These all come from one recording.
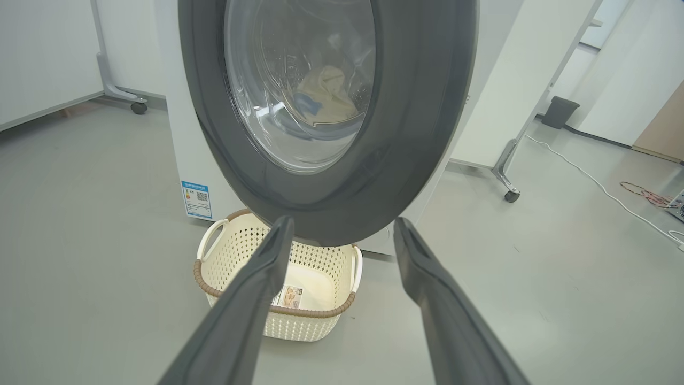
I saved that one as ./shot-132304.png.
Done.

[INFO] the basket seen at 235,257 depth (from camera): 0.567 meters.
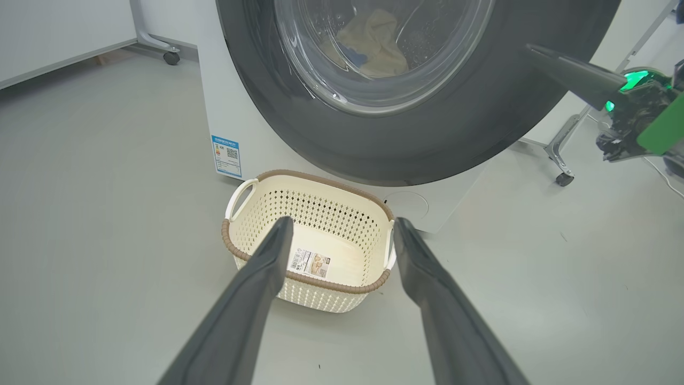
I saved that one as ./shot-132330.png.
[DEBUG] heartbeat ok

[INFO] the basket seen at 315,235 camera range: 0.585 meters.
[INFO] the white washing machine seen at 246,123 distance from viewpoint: 0.524 meters.
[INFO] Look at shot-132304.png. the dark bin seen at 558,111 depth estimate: 2.856 meters.
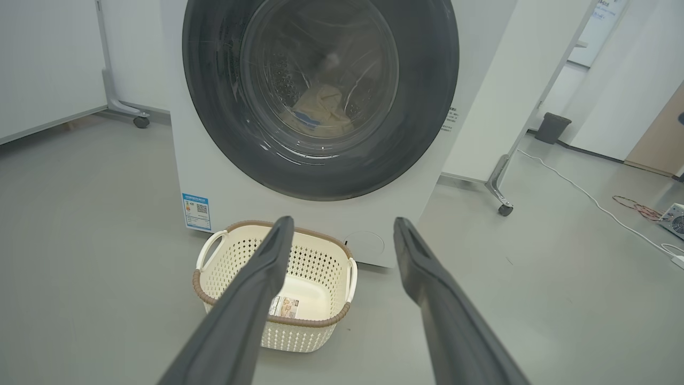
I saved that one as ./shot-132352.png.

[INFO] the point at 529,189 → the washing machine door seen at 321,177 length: 1.499 meters.
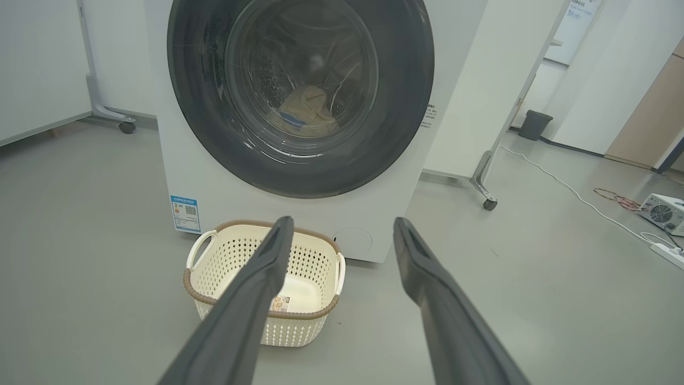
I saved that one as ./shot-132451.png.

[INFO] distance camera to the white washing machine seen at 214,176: 0.584 meters.
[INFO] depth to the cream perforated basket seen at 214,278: 0.544 meters.
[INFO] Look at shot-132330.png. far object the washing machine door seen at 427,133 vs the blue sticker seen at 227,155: The blue sticker.
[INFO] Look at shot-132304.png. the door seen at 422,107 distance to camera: 0.211 meters.
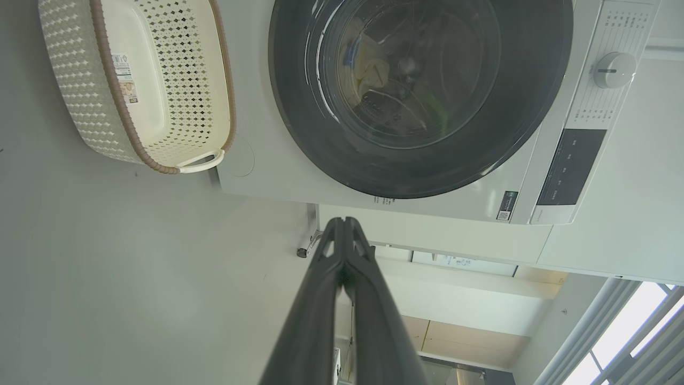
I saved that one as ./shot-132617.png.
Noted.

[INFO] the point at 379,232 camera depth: 1.382 meters.
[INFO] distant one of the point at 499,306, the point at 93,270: The point at 499,306.
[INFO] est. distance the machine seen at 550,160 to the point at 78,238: 0.768 meters.
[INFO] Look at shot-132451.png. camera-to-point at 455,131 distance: 1.197 meters.
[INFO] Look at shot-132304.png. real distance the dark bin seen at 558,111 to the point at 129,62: 3.806 meters.
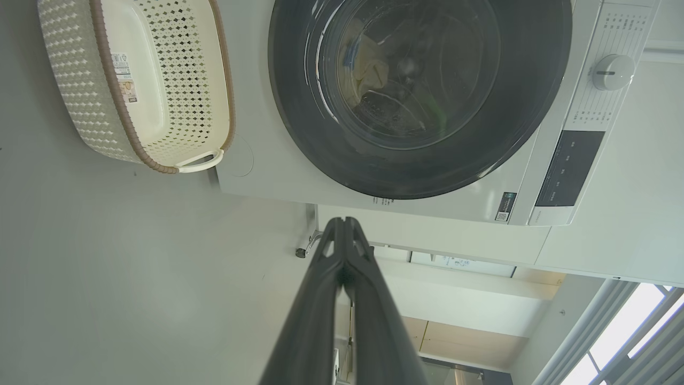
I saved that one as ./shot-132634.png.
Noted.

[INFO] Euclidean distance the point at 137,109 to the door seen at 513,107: 0.629 meters.
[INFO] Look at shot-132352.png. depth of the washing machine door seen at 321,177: 0.537 meters.
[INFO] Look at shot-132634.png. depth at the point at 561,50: 0.370 meters.
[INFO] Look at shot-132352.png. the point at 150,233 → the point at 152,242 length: 0.038 meters.
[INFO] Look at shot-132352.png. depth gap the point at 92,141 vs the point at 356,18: 0.526 meters.
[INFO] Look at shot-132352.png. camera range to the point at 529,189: 1.503 meters.
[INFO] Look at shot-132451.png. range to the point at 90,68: 1.000 meters.
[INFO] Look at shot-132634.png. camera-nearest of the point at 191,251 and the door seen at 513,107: The door seen at 513,107.
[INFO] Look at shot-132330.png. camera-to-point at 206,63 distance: 0.459 meters.
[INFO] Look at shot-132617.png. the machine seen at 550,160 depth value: 0.448 meters.
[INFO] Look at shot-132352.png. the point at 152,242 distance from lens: 0.636 meters.
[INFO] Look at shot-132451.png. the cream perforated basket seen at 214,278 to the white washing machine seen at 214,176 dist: 0.219 meters.
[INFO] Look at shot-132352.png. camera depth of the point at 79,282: 0.513 meters.
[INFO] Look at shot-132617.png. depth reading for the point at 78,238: 0.367 meters.
